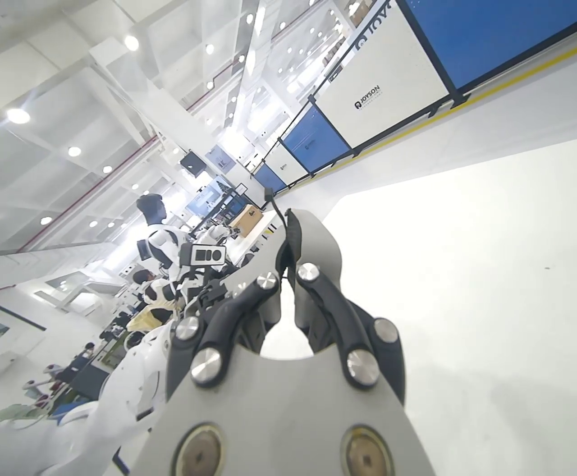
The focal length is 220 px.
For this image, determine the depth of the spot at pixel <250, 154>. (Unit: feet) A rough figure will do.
20
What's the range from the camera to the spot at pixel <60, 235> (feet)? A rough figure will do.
15
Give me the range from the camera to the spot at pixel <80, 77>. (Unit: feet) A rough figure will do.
10
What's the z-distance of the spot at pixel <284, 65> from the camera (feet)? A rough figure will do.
18
